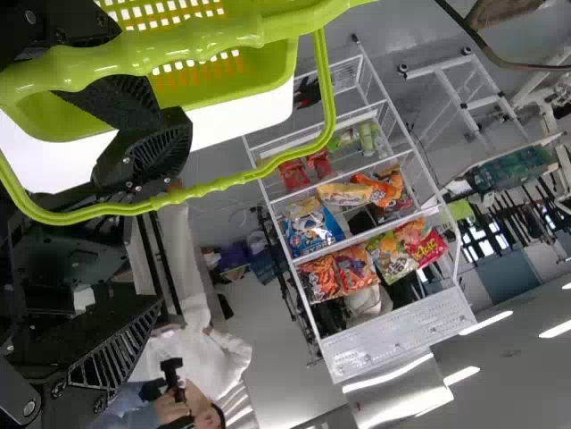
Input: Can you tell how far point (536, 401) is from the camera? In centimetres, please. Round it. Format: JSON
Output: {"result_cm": 340}
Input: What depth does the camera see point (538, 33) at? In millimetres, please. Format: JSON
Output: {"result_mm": 2343}
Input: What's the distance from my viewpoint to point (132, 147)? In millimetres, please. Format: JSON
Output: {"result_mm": 263}
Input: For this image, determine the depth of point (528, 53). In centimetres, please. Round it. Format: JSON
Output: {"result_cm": 254}
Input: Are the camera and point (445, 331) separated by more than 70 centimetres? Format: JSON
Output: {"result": true}
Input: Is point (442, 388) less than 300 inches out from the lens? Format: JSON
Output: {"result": true}
